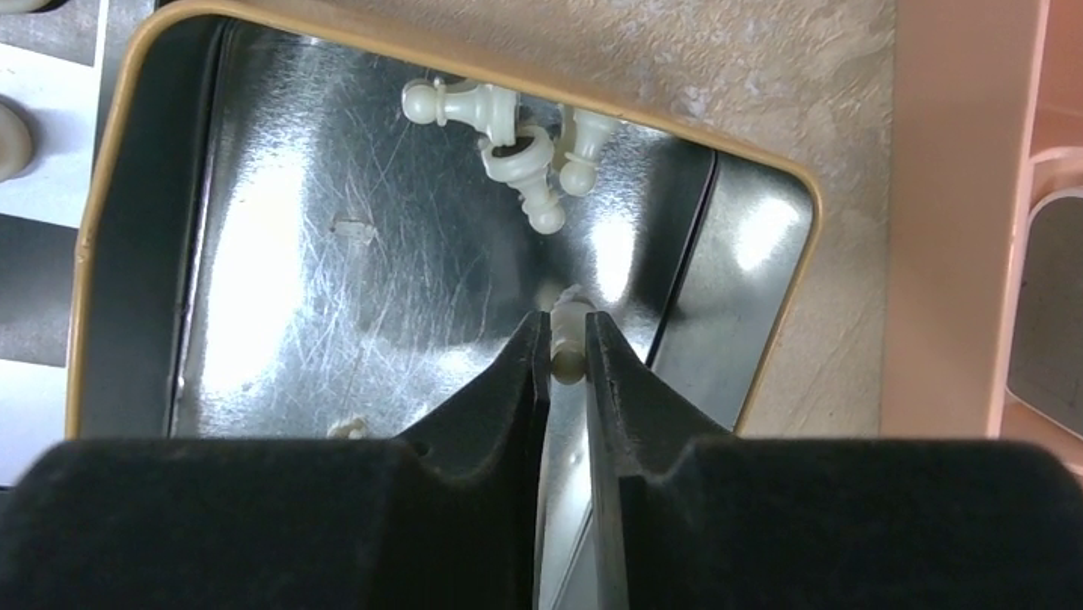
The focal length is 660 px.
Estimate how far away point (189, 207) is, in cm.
14.0
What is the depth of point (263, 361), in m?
0.157
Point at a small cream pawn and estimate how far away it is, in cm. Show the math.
Pixel: (475, 103)
Opposite edges: (405, 89), (515, 121)
Apparent size = sqrt((515 - 405)**2 + (121 - 89)**2) = 115 px
Physical size ~ 2.4 cm
Depth = focal length * physical size / apparent size = 660 * 2.4 / 115 = 13.8 cm
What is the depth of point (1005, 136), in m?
0.138
